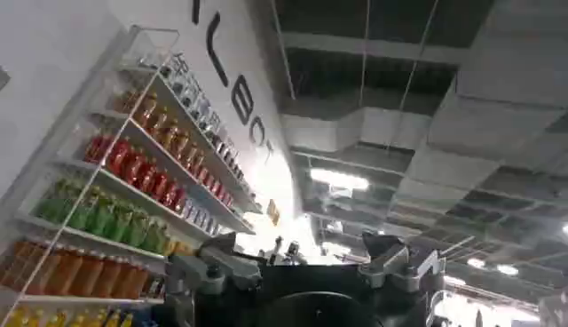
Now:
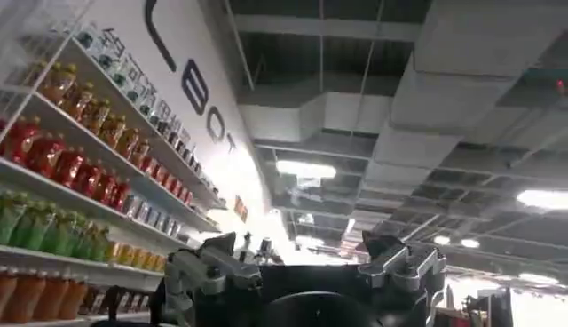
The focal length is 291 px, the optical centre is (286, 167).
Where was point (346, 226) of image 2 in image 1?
hidden
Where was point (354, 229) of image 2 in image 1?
hidden
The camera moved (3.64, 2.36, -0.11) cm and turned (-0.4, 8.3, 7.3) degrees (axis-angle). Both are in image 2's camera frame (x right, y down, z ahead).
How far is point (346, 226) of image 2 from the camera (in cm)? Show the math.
In image 1: hidden, so can't triangulate
Estimated depth ≈ 375.6 cm
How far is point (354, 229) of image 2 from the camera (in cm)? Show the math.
In image 1: hidden, so can't triangulate
Estimated depth ≈ 376.5 cm
